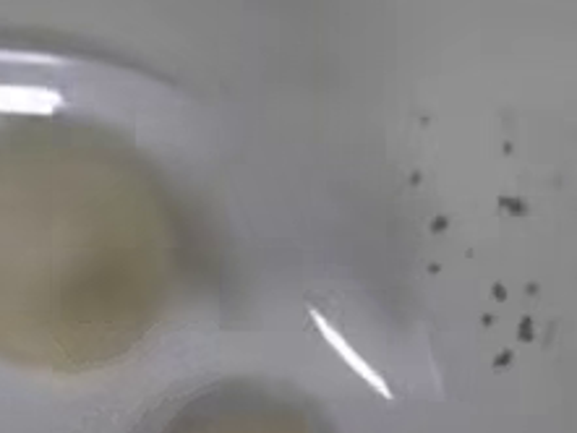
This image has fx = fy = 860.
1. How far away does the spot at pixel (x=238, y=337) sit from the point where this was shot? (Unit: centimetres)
30.5
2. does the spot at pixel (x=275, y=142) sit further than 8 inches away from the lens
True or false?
True.
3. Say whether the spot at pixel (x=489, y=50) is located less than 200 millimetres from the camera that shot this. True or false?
False.
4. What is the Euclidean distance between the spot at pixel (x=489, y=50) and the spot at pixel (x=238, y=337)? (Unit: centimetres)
17.1
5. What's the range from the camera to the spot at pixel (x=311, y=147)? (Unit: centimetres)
33.6
